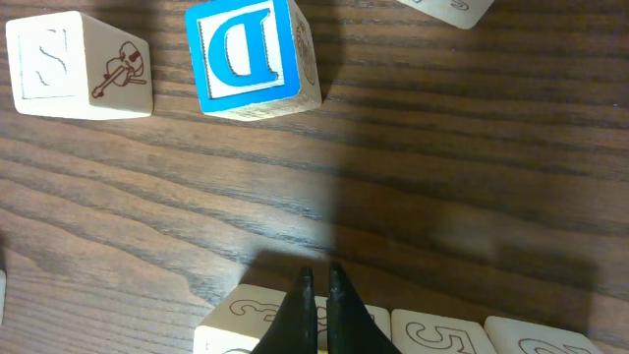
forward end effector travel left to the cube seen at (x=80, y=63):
3 centimetres
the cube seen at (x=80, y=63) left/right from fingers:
left by 7 centimetres
